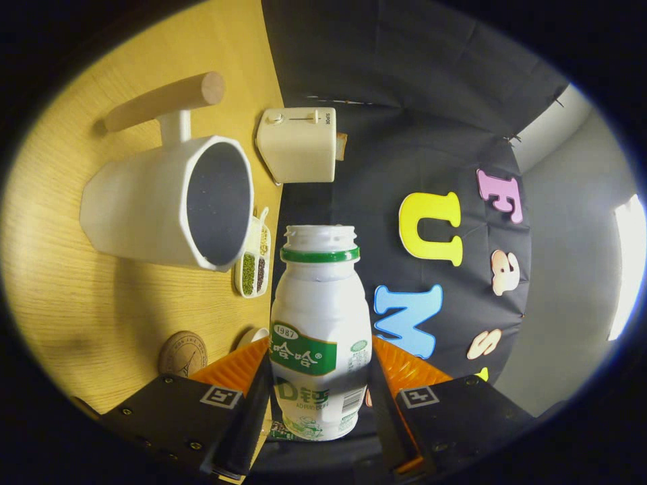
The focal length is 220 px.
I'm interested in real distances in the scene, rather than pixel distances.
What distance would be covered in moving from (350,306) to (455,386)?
0.214 ft

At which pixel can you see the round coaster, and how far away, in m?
(183, 353), 0.152 m

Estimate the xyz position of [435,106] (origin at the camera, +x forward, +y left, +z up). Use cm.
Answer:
(75.8, -53.6, 76.0)

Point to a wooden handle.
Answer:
(166,101)

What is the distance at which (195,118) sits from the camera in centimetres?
16.6

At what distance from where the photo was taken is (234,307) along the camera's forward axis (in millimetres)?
306

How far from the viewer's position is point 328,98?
2.561 feet

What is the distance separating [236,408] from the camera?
2.09 inches

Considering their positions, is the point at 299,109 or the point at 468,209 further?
the point at 468,209

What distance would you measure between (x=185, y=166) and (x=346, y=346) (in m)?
0.10

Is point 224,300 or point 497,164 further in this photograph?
point 497,164

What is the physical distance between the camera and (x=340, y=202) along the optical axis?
737mm

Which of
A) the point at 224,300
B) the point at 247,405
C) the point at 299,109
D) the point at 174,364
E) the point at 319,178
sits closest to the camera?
the point at 247,405

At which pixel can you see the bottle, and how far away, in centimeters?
(318, 337), 8.4 centimeters

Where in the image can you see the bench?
(82,303)

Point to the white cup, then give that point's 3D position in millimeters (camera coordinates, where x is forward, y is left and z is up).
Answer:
[156, 202], at (62, 60, 17)

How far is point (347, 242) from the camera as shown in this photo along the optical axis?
0.09 meters

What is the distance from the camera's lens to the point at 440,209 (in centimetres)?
75.4

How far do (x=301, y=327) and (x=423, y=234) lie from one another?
0.75 meters

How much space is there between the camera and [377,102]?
2.562 ft

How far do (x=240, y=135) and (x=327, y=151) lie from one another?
0.514 ft

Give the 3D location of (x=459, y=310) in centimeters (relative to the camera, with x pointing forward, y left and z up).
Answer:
(70.8, -53.3, -30.1)

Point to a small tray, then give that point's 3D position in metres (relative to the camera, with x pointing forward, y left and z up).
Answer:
(254, 259), at (0.339, 0.110, -0.031)
